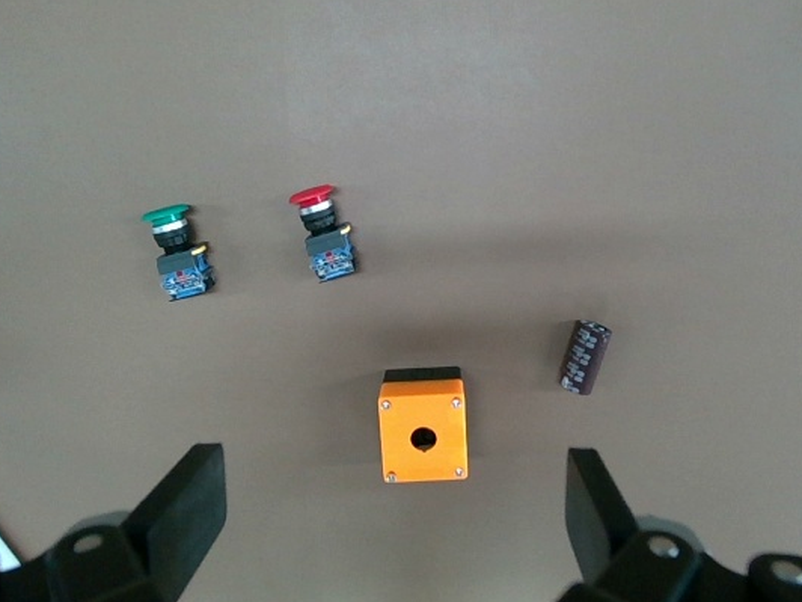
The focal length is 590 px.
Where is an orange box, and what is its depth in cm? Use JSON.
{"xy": [421, 399], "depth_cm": 48.6}
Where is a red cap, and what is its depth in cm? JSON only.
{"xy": [312, 195], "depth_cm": 48.3}
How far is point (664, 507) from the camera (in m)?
0.575
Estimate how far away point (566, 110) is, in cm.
50.1
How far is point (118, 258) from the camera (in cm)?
52.2
